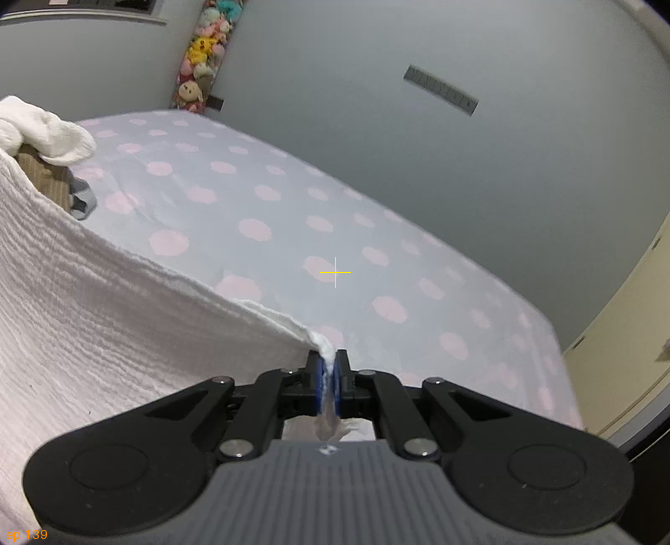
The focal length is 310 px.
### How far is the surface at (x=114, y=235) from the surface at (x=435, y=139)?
Around 1.62 m.

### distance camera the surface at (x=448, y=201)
Its depth is about 1.65 m.

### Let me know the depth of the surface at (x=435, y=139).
Roughly 1.53 m from the viewpoint.

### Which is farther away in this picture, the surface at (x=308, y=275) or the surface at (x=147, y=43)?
Probably the surface at (x=147, y=43).

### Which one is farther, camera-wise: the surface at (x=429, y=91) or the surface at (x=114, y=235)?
The surface at (x=429, y=91), by depth.

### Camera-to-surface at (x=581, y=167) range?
Close to 1.28 m.

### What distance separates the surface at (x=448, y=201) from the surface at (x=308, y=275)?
The distance is about 1.38 m.

